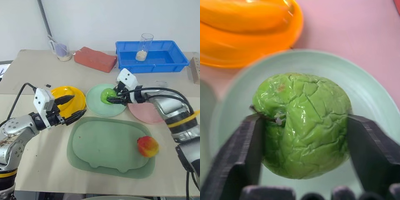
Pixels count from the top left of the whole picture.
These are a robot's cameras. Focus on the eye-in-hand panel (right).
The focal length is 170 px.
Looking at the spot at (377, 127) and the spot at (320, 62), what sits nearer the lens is the spot at (377, 127).
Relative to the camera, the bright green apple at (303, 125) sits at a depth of 82 millimetres.
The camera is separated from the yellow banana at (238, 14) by 212 millimetres.
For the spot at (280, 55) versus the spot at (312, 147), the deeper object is the spot at (280, 55).
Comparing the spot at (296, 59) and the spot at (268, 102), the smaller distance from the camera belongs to the spot at (268, 102).
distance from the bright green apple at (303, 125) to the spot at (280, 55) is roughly 141 millimetres
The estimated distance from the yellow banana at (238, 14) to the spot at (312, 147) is 208 millimetres.
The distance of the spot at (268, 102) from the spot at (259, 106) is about 8 millimetres.
